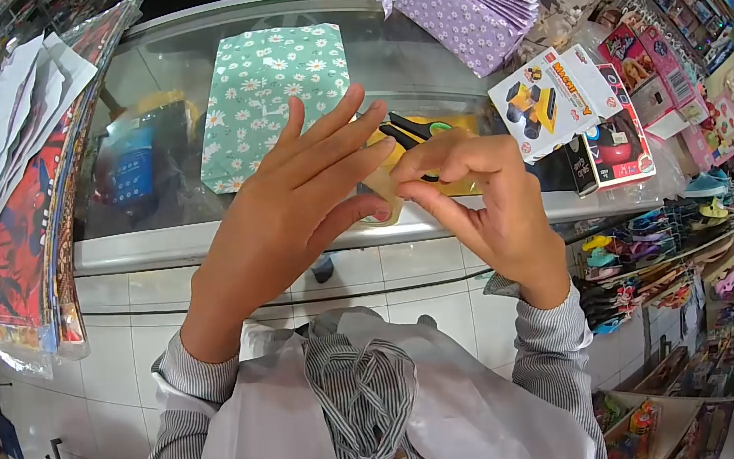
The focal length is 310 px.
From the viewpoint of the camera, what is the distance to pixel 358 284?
130.3 centimetres

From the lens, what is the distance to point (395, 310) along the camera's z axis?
1.281m

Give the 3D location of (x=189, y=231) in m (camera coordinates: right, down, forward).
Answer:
(-0.149, 0.001, 0.227)

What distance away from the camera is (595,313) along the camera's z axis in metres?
1.113

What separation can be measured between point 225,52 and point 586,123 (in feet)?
1.295

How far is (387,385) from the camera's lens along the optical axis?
212 millimetres

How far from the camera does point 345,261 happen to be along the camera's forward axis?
130.8 cm

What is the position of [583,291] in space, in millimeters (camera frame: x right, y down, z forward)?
(1063, 280, 1185)

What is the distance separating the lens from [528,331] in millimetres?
281

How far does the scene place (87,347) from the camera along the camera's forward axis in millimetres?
192

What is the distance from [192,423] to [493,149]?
0.308 meters

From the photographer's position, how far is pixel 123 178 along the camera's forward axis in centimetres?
35.0

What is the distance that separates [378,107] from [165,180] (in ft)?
1.126

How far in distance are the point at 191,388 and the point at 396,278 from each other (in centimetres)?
115.1

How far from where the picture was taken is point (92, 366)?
36.67 inches

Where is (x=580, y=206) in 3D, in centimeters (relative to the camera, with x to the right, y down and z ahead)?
(27.1, -3.1, 31.5)
